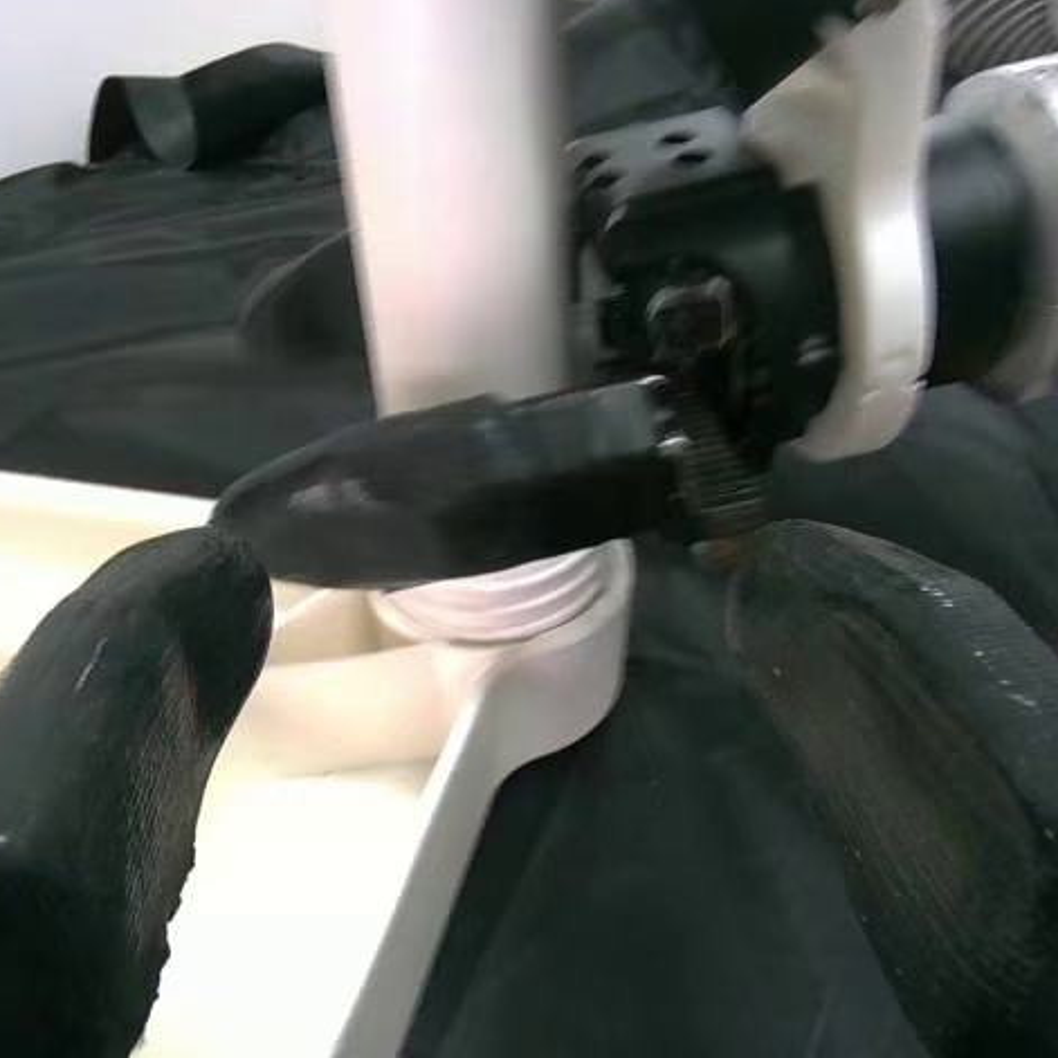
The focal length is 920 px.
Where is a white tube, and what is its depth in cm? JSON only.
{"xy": [445, 64], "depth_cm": 12.2}
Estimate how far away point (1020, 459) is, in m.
0.245
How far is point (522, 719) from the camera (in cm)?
17.4
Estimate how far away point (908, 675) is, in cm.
6.8
